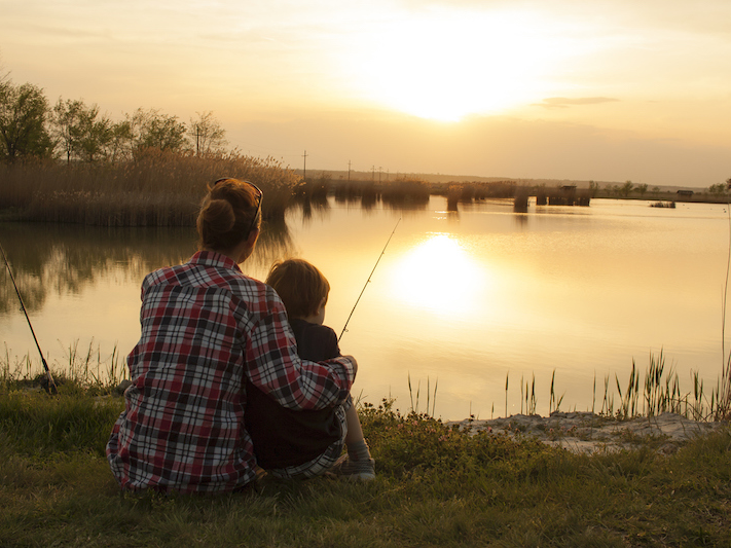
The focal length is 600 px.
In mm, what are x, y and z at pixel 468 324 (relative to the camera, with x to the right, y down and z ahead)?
(1235, 606, 7196)

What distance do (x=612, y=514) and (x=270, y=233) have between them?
14.5 meters

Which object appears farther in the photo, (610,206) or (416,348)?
(610,206)

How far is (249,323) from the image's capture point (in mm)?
2061

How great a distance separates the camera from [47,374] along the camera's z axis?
3585 millimetres

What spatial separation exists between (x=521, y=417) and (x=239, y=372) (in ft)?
8.48

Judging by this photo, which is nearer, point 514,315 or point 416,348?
point 416,348

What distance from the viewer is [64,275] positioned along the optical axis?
9329 millimetres

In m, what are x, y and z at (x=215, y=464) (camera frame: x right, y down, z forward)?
(-0.54, 0.68, 2.14)

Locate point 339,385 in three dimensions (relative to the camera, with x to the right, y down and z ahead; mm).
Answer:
(-94, 406, 2183)

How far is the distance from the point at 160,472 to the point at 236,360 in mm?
494

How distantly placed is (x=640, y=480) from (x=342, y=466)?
4.04 ft

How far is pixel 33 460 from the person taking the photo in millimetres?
2625

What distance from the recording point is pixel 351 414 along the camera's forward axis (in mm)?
2484

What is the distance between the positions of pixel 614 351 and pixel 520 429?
3.10m

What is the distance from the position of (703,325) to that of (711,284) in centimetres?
338

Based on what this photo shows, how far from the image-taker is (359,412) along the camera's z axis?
365 centimetres

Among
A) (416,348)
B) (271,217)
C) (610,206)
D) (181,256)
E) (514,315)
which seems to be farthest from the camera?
(610,206)

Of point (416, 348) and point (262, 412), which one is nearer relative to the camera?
point (262, 412)

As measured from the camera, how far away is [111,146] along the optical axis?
31.3 metres

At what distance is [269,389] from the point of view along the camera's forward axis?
2.10m

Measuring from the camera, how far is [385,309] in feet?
25.6

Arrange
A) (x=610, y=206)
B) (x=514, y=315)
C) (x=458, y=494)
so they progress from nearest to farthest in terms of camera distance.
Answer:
1. (x=458, y=494)
2. (x=514, y=315)
3. (x=610, y=206)
